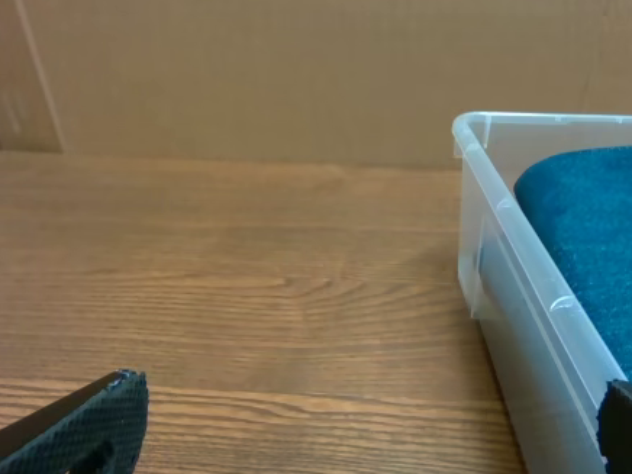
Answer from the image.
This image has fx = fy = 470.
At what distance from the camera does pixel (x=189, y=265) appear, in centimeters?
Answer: 43.3 centimetres.
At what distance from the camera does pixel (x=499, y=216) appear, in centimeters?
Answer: 23.2 centimetres.
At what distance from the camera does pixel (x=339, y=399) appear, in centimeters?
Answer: 29.9 centimetres.
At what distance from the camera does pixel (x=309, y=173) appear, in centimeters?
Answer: 60.0 centimetres.
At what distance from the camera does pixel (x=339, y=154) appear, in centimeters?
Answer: 62.0 centimetres.
